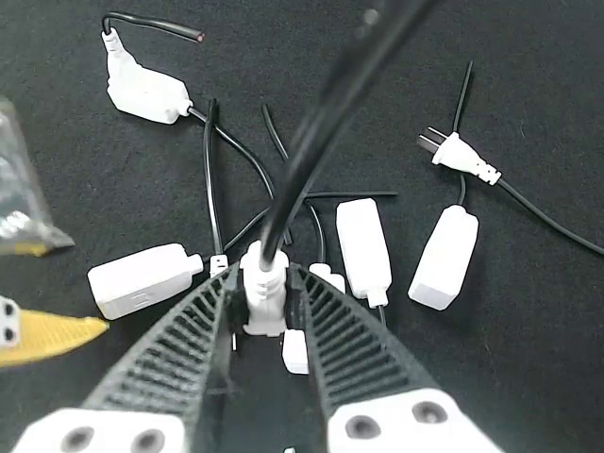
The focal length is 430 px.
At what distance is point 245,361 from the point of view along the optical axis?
8.78 inches

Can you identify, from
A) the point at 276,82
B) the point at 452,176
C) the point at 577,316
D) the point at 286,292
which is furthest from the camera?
the point at 276,82

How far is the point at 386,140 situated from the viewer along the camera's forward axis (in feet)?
0.93

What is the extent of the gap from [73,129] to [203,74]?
10.1 cm

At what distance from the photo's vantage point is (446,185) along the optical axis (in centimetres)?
26.3

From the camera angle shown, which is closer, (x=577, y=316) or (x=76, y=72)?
(x=577, y=316)

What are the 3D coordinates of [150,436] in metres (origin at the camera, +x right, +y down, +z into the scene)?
(-0.025, 0.037, 0.074)

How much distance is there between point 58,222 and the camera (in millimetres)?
271

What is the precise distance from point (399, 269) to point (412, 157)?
78 mm

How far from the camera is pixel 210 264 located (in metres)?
0.25

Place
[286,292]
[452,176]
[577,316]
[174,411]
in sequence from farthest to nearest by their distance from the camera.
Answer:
[452,176] → [577,316] → [286,292] → [174,411]

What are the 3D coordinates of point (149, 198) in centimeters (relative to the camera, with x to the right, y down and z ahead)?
(-9.4, -1.4, 27.4)

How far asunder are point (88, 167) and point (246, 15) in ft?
0.57

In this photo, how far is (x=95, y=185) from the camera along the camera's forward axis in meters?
0.28

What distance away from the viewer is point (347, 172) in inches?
10.73

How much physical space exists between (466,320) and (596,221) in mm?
99

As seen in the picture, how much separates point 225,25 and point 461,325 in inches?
11.18

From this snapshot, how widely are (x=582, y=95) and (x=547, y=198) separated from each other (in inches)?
3.52

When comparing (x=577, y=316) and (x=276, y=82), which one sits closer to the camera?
(x=577, y=316)

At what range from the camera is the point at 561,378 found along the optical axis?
0.683ft

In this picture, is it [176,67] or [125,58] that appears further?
[176,67]

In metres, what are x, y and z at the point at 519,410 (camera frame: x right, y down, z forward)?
(0.105, 0.090, 0.203)

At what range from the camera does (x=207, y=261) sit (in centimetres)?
25.0
